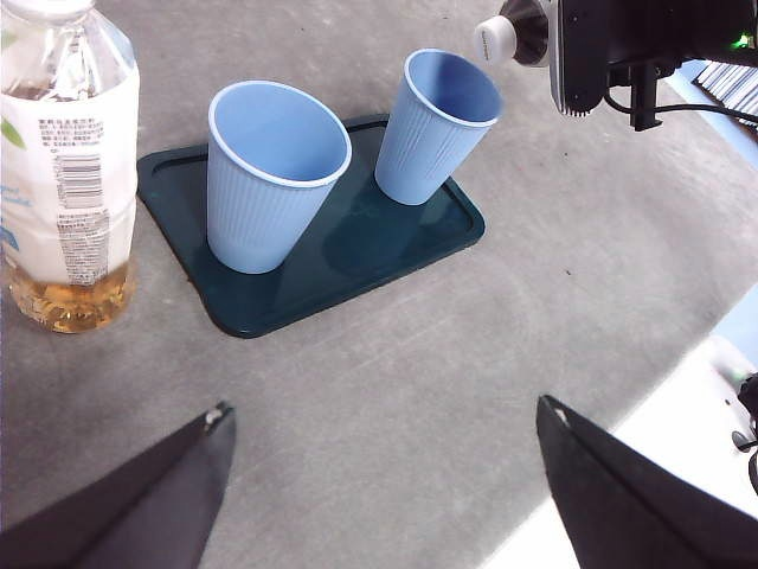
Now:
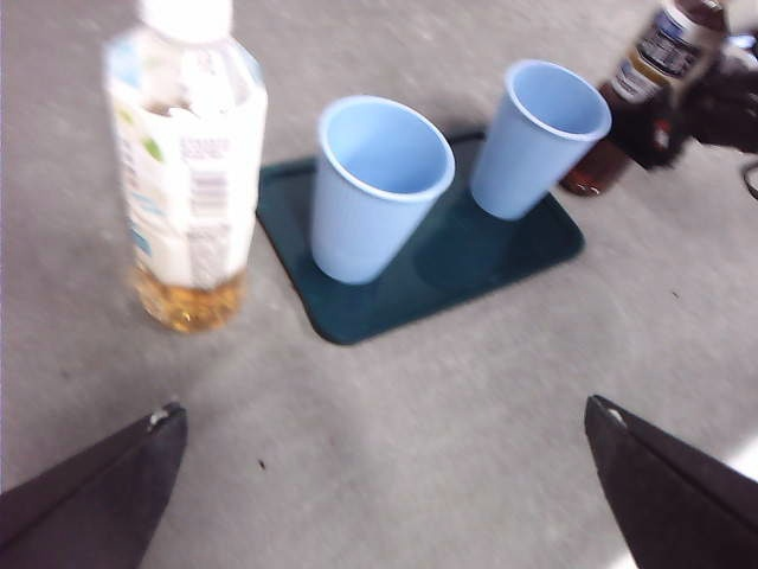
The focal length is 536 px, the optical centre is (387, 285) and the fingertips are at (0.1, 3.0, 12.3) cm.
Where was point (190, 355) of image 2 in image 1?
[73, 356]
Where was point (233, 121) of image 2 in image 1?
[105, 103]
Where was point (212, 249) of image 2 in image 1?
[88, 241]
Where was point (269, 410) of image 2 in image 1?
[165, 409]
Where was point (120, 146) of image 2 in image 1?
out of view
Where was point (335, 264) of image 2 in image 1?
[233, 255]
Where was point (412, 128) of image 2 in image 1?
[307, 113]
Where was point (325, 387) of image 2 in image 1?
[226, 381]
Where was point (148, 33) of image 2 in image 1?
[5, 9]
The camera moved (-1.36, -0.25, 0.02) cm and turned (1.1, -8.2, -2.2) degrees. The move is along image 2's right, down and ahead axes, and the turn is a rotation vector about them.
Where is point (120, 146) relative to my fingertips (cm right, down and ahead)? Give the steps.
Match in image 1: out of view, so can't triangulate
Depth by eye ≈ 23.2 cm
Right of the camera = (x − centre x) × depth ÷ focal length = (120 − 387) × 23.2 ÷ 536 = -11.6 cm
Down from the camera = (y − centre y) × depth ÷ focal length = (146 − 285) × 23.2 ÷ 536 = -6.0 cm
Offset = (right, down, depth) − fingertips = (-11.6, -6.0, 23.2) − (0.1, 3.0, 12.3) = (-11.7, -9.0, 10.9) cm
If I closed now, would that point be between the fingertips? no
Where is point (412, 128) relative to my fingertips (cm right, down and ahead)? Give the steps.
Match in image 1: (307, 113)
Lens distortion: small
Without the rotation = (307, 113) rotated by (-1.1, 8.2, 2.2) degrees = (391, 125)
Parallax in x = 391 − 412 = -21 px
Pixels from centre = 391 − 387 = 4 px
Depth = (focal length × move right − pixels from centre × move ahead) ÷ parallax = (536 × (-1.36) − 4 × 0.02) ÷ (-21) = (-728.96 − 0.08) ÷ (-21) = -729.04 ÷ (-21) = 34.7 cm
Right of the camera = (x − centre x) × depth ÷ focal length = (412 − 387) × 34.7 ÷ 536 = 1.6 cm
Down from the camera = (y − centre y) × depth ÷ focal length = (128 − 285) × 34.7 ÷ 536 = -10.2 cm
Offset = (right, down, depth) − fingertips = (1.6, -10.2, 34.7) − (0.1, 3.0, 12.3) = (1.5, -13.2, 22.4) cm
If I closed now, would that point be between the fingertips? no
